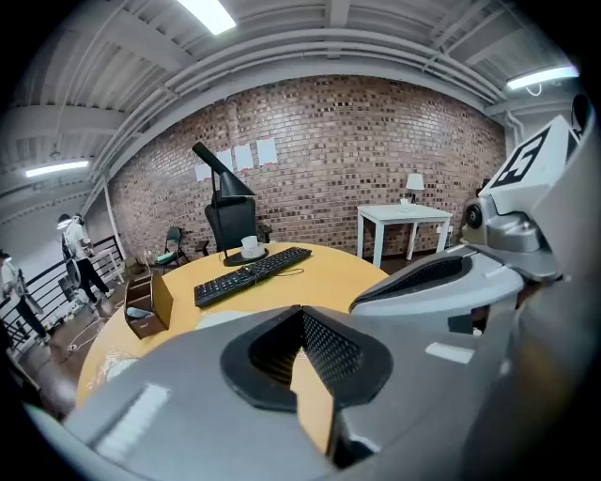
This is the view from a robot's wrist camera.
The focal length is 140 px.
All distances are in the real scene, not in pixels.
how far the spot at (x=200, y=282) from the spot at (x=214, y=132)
192.6 centimeters
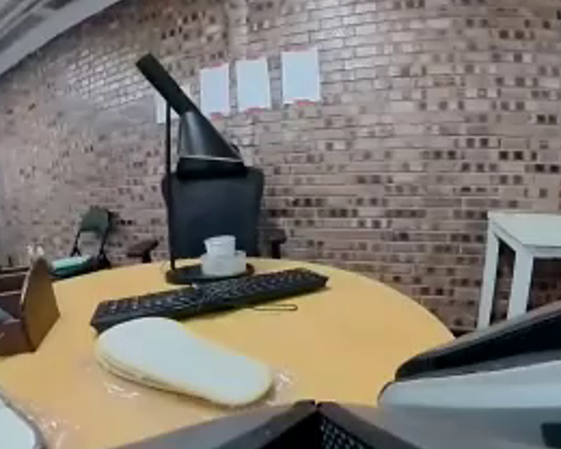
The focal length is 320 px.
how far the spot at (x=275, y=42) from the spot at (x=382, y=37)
61.3 centimeters
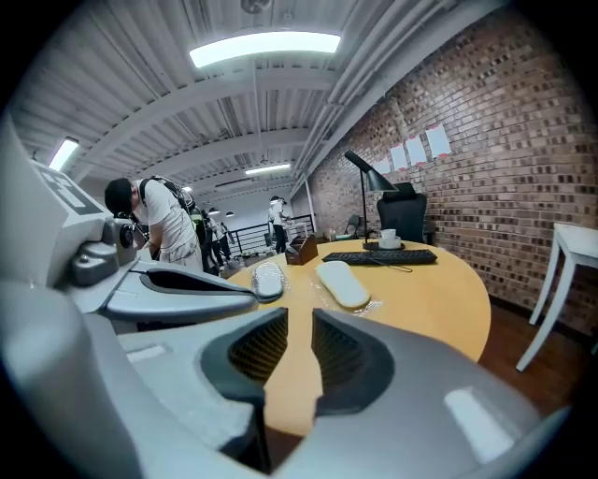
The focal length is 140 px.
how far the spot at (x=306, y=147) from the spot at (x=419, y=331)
374.5 centimeters
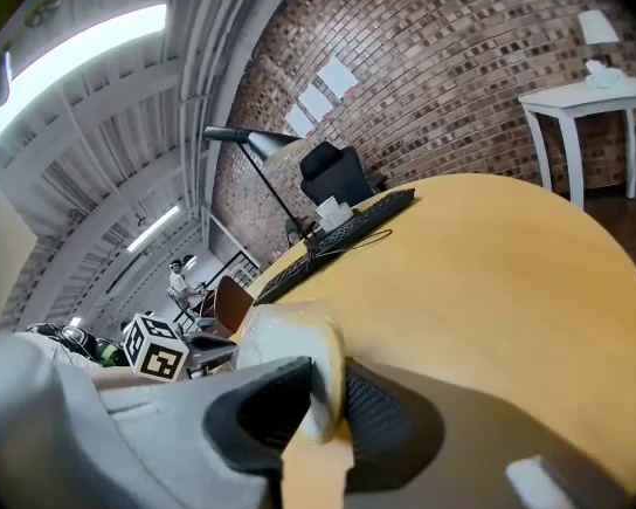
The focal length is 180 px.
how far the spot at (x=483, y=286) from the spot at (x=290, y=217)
54.2 centimeters
